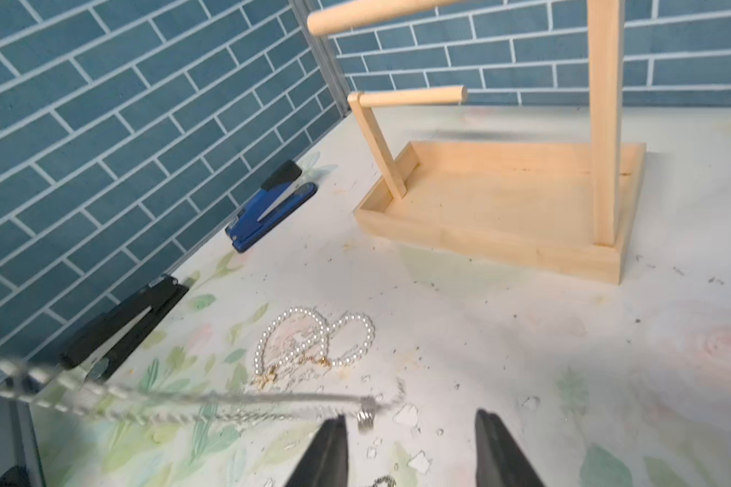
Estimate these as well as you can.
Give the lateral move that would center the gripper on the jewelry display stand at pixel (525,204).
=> Just about 14.4 centimetres to the right.
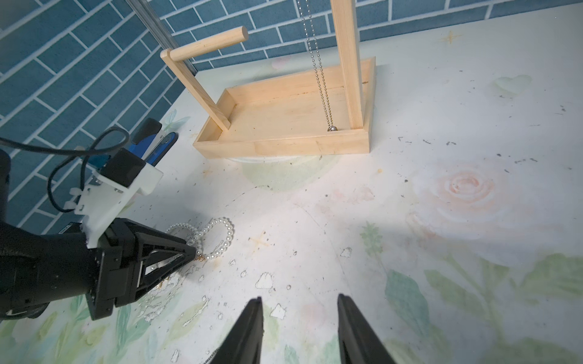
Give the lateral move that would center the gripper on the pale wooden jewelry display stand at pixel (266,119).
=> Just about 5.8 centimetres to the left.
